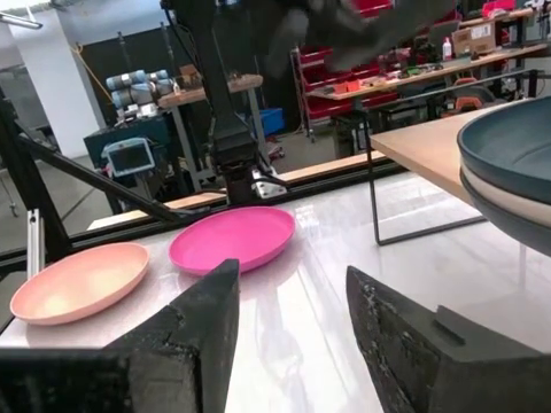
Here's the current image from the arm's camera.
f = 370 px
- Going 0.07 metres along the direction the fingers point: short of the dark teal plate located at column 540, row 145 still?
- Yes
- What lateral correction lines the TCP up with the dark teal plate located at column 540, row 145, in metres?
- Close to 0.17 metres right.
